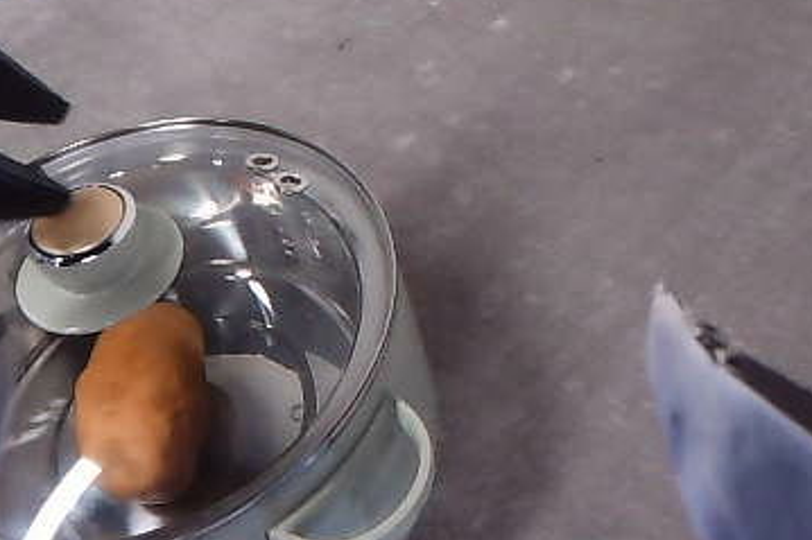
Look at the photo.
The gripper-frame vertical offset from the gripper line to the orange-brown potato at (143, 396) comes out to 19.2 cm down.
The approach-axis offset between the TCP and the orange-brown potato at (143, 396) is 26.0 cm.
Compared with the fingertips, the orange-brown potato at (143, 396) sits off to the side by 8.4 cm to the left.
